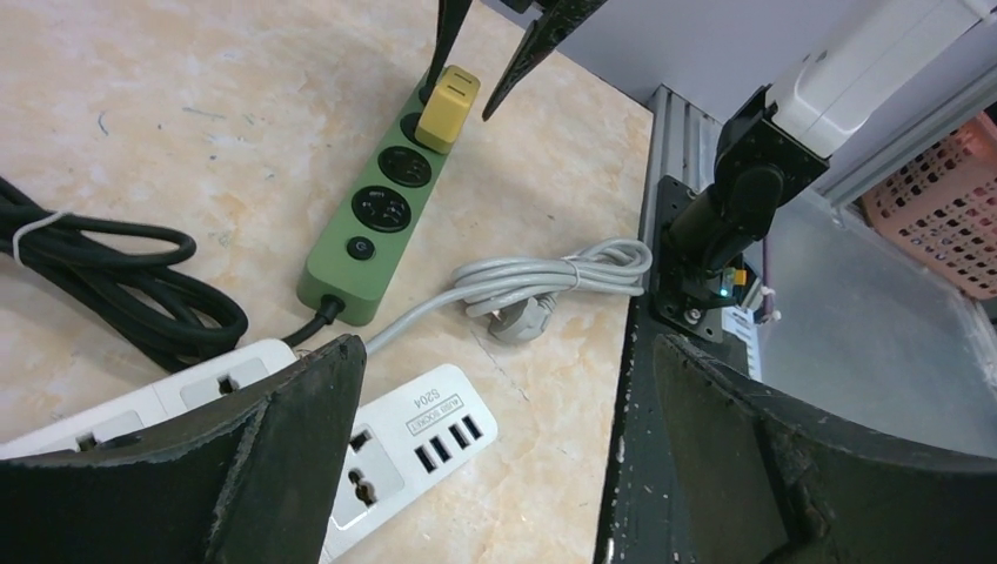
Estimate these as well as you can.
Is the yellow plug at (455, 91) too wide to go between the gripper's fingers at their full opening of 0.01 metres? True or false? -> True.
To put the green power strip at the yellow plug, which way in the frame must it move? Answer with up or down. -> Up.
